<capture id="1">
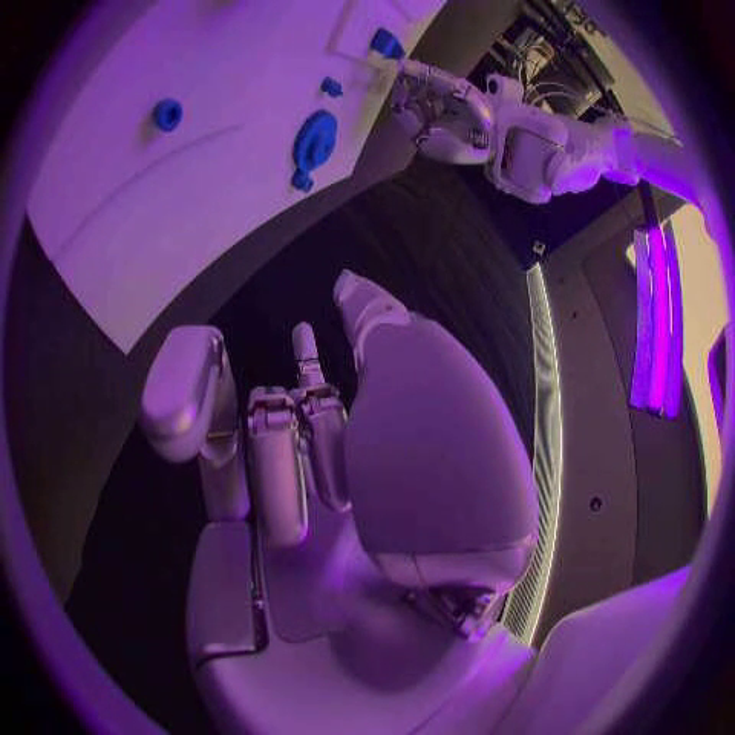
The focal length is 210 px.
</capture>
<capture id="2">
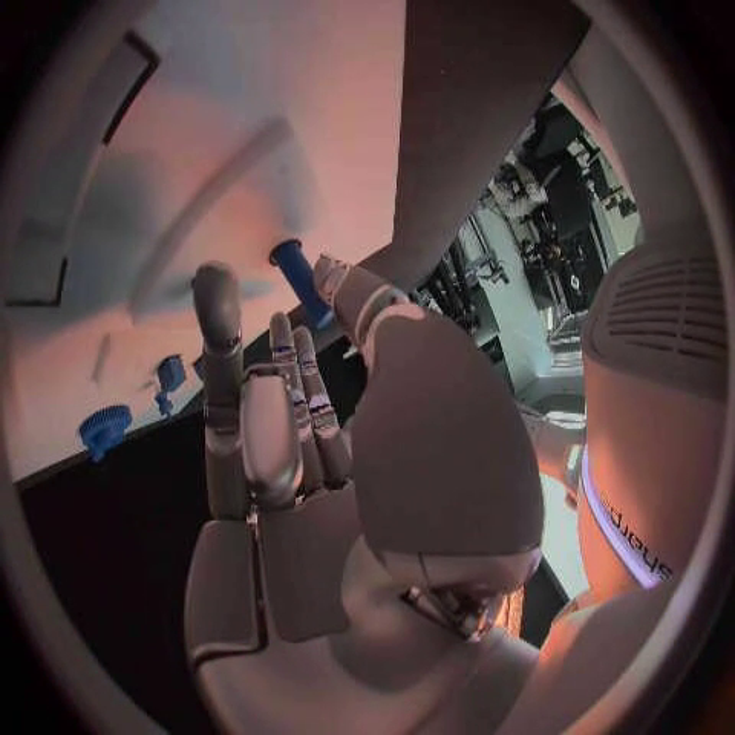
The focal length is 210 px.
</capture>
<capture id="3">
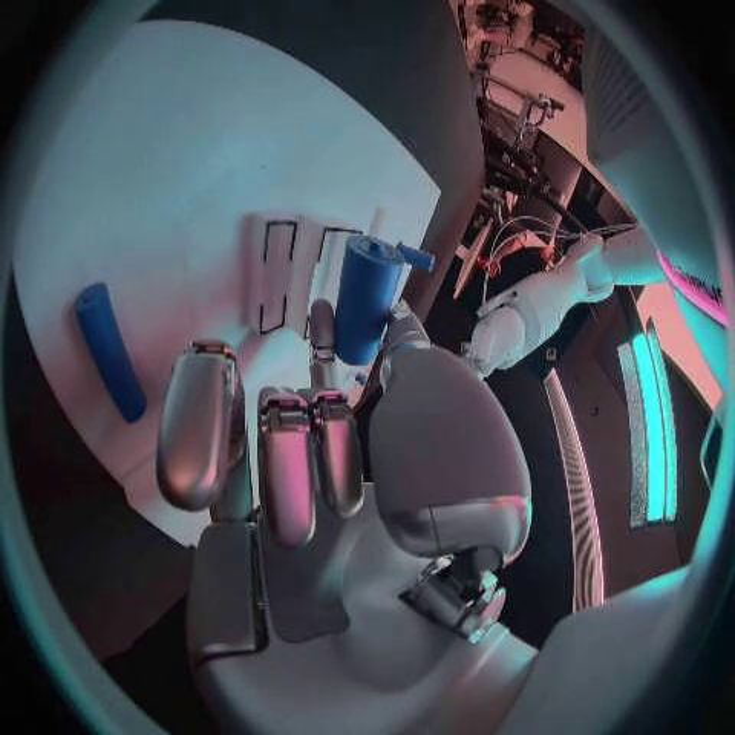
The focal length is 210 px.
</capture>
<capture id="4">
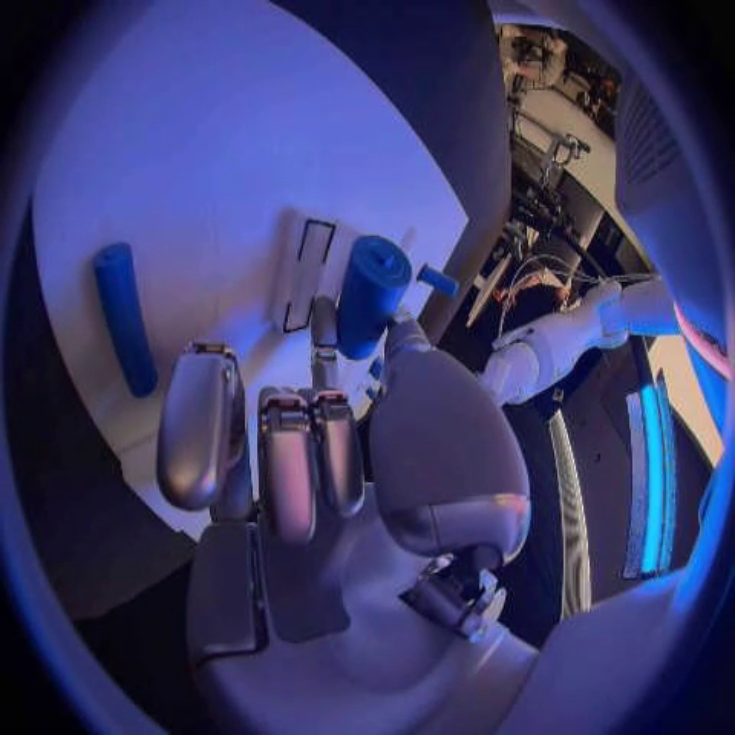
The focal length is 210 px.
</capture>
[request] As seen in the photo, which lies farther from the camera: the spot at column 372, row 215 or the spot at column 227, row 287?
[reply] spot at column 372, row 215
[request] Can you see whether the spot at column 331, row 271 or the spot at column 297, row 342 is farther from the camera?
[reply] spot at column 297, row 342
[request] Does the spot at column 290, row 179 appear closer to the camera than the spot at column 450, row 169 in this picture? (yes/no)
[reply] Yes.
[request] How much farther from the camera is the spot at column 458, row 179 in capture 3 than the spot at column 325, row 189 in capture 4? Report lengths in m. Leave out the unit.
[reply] 0.20
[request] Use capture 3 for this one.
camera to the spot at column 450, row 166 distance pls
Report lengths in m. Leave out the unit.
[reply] 0.24
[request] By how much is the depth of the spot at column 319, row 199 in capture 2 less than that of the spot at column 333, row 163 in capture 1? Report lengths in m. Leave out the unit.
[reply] 0.14
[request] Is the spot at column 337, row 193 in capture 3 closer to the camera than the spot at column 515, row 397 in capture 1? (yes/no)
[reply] Yes.
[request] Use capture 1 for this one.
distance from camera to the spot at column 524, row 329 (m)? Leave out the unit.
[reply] 1.78
